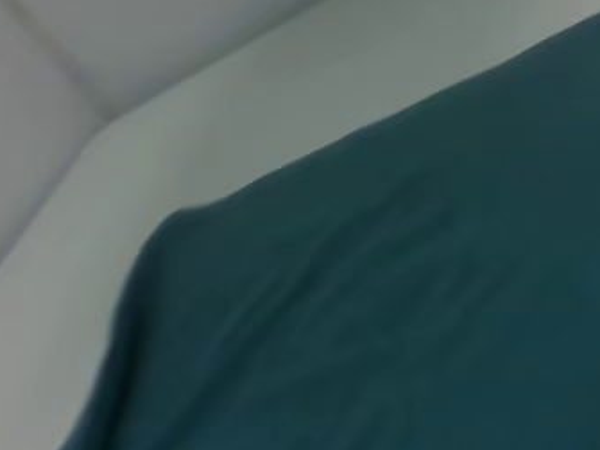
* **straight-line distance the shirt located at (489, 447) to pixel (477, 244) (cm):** 14.1
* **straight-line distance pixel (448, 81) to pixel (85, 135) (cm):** 62.5
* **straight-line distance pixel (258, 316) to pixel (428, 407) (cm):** 18.6
